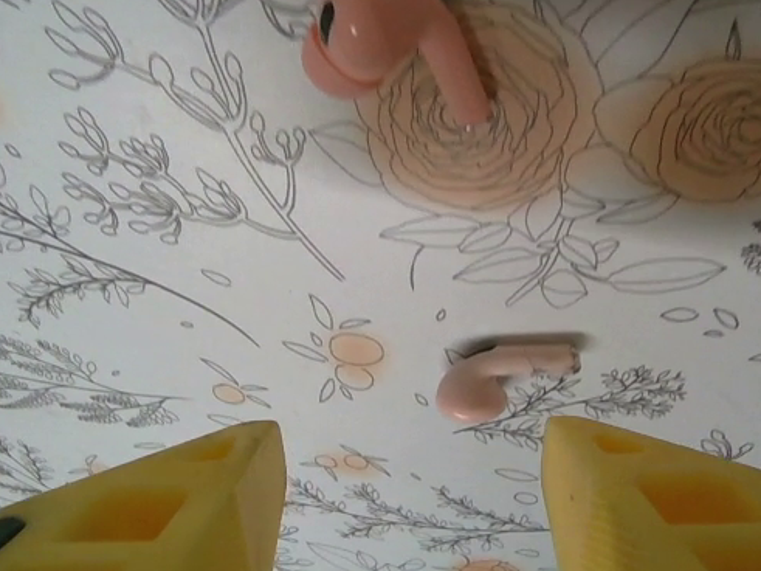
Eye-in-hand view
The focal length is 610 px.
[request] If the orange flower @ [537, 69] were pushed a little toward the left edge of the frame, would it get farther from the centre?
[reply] no
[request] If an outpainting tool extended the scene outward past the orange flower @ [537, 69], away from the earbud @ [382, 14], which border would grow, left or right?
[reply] right
